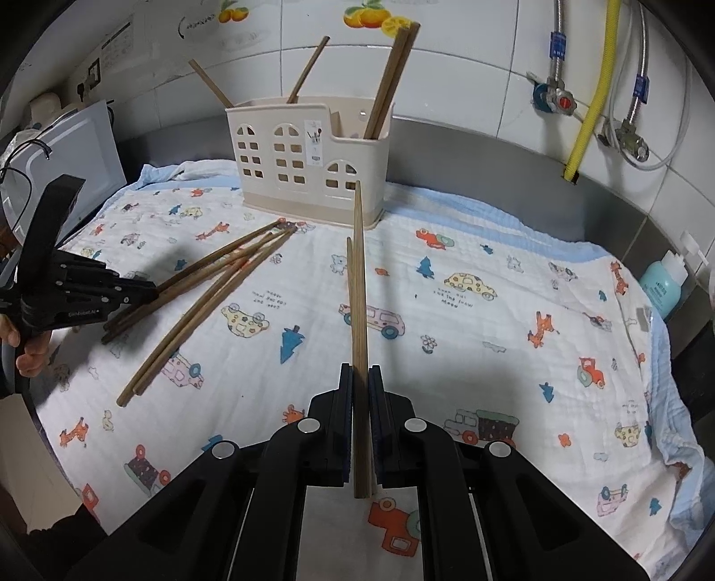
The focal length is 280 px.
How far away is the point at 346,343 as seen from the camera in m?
0.21

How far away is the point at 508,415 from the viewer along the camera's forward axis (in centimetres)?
16.8

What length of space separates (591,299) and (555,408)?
181 mm

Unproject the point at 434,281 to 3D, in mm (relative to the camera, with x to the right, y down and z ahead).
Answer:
(74, -21, 256)

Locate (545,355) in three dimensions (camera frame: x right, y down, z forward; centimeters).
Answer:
(17.0, 4.6, 20.1)

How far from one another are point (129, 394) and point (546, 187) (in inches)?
21.33

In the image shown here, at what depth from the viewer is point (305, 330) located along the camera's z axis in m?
0.21

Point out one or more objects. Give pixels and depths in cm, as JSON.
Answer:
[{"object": "loose fan", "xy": [205, 299], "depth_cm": 22.8}, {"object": "cartoon-print cloth", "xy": [492, 340], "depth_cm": 21.3}]

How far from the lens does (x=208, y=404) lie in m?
0.17

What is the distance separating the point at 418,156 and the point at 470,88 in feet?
0.44

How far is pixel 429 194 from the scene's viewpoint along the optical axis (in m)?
0.36

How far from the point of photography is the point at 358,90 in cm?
30.9

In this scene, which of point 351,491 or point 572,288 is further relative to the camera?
point 572,288

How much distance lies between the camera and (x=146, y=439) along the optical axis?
0.14 meters

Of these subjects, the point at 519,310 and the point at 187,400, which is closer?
the point at 187,400

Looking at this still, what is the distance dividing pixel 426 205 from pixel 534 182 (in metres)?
0.17

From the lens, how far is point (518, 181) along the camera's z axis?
31.5cm
